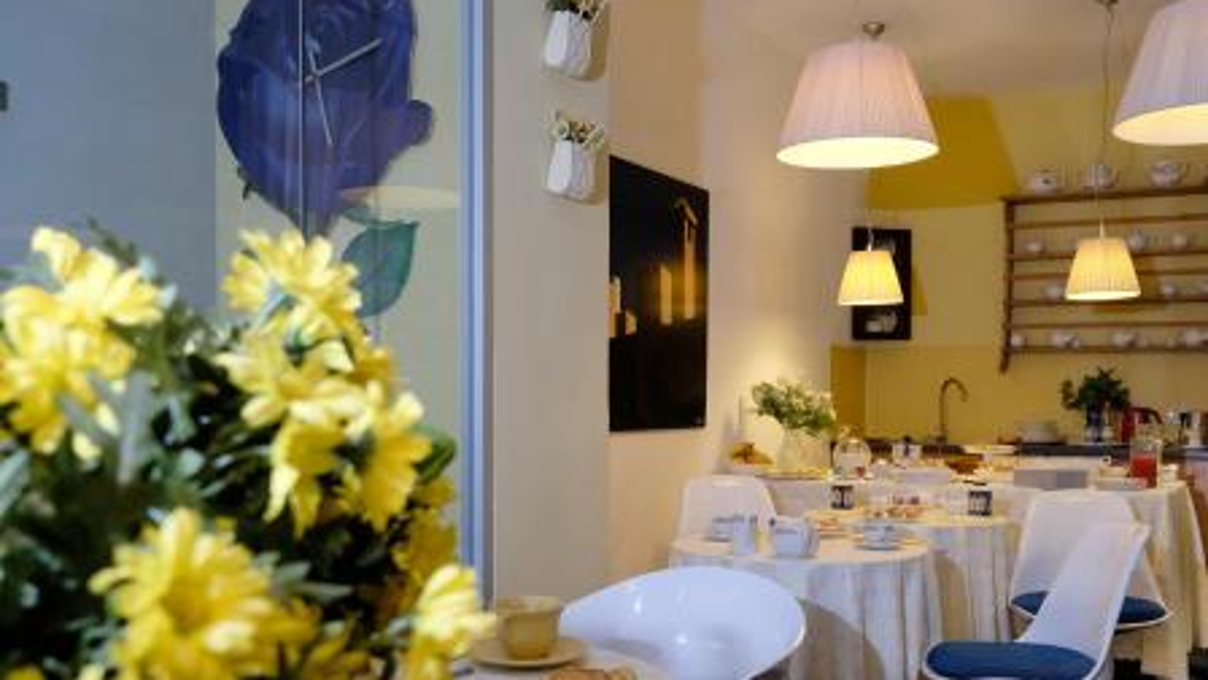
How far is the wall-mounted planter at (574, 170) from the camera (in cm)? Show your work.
Edges: (571, 141), (571, 199)
Physical size ≈ 17.3 cm
Size in the image = 199 - 141 = 58 px
Focal length ≈ 1120 px
Distance from the camera = focal length * physical size / size in the image = 1120 * 17.3 / 58 = 334.1 cm
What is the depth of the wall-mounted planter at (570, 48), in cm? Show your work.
Edges: (567, 11), (567, 76)
Physical size ≈ 19.1 cm
Size in the image = 76 - 11 = 65 px
Distance from the camera = focal length * physical size / size in the image = 1120 * 19.1 / 65 = 329.1 cm
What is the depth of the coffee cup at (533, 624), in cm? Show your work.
Edges: (495, 608), (562, 608)
Physical size ≈ 12.2 cm
Size in the image = 562 - 495 = 67 px
Distance from the camera = focal length * physical size / size in the image = 1120 * 12.2 / 67 = 203.9 cm
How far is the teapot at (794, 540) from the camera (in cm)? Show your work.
Edges: (770, 537), (819, 537)
Physical size ≈ 14.8 cm
Size in the image = 819 - 770 = 49 px
Distance from the camera = focal length * physical size / size in the image = 1120 * 14.8 / 49 = 338.3 cm
